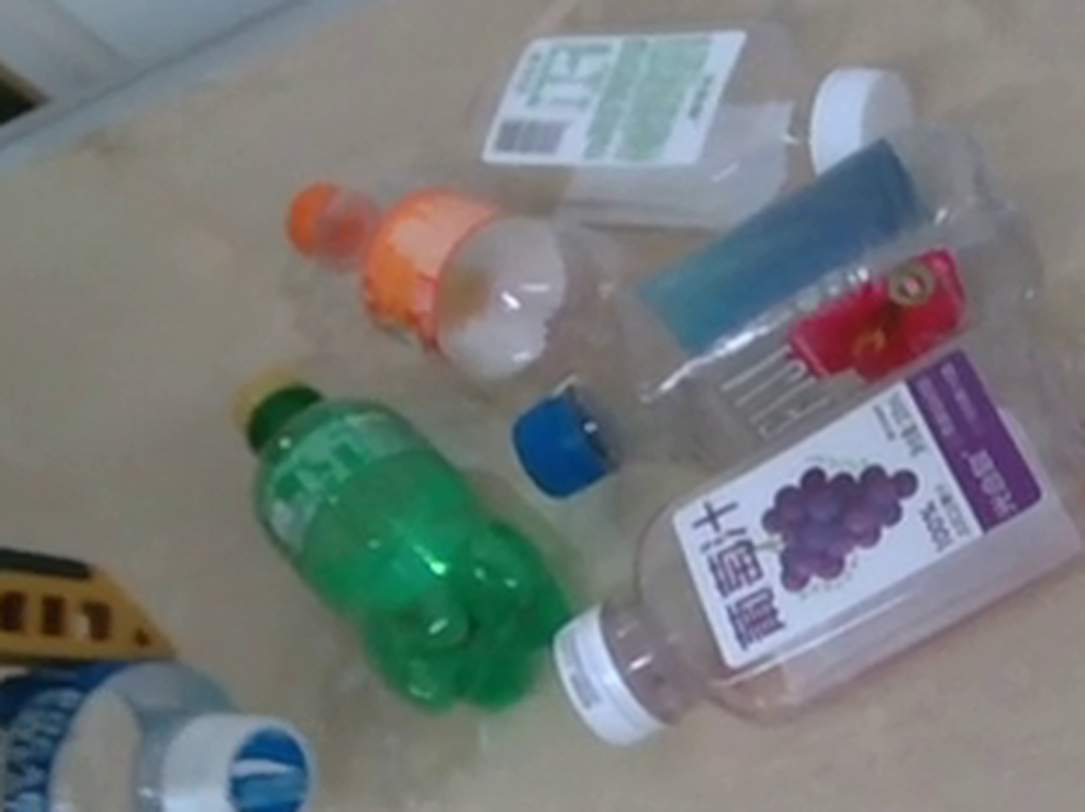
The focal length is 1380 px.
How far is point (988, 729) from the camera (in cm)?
36.6
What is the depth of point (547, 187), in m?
0.48
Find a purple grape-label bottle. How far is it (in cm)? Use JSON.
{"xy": [845, 526], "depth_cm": 36.3}
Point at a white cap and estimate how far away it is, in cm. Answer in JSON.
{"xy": [229, 782], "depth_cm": 31.4}
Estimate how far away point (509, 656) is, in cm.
41.8
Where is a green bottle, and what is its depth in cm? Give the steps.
Position in the image: (397, 561)
Edges: (330, 607), (463, 474)
Size in the image = √((463 − 330)² + (607 − 474)²) = 188 px
Physical size ≈ 5.8 cm
Distance from the camera = focal length × physical size ÷ size in the image = 1380 × 5.8 ÷ 188 = 42.6 cm
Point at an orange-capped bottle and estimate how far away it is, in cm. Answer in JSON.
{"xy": [442, 271], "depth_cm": 44.6}
